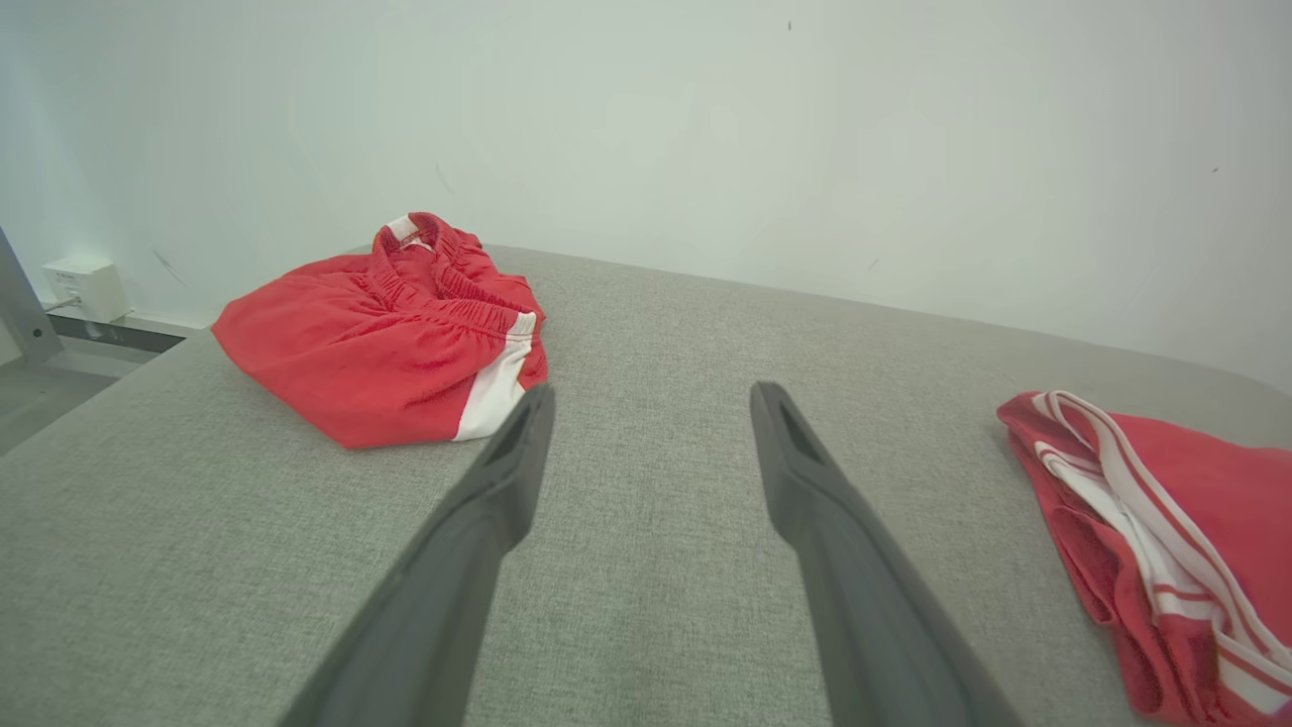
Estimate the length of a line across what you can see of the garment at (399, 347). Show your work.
Physical size ~ 15.8 cm
Endpoints: (287, 403), (527, 285)
Size in pixels = sqrt((527 - 287)**2 + (403 - 285)**2) = 267 px
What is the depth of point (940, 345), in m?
0.403
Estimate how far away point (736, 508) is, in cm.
23.1
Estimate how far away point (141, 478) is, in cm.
21.1
